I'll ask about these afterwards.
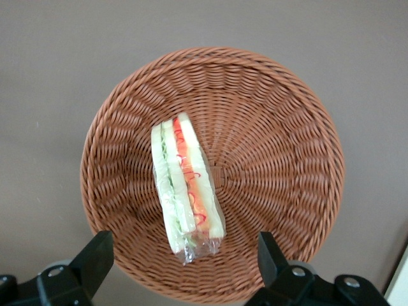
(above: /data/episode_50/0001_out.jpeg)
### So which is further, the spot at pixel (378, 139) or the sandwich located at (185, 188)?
The spot at pixel (378, 139).

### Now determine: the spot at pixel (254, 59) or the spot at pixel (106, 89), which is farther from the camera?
The spot at pixel (106, 89).

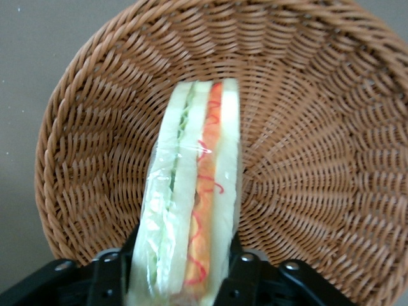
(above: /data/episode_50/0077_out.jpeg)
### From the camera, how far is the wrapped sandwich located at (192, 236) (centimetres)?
12.6 cm.

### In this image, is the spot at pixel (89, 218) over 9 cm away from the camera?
Yes.

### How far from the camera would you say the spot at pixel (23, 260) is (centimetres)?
25.1 cm.

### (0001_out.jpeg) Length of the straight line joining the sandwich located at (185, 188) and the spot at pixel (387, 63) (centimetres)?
30.6 cm.

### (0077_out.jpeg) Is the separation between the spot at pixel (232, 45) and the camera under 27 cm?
Yes.

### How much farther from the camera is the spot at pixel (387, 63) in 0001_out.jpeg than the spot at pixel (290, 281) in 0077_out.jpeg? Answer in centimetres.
21.8 cm.

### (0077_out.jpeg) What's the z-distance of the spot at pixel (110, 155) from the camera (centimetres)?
21.6 cm.

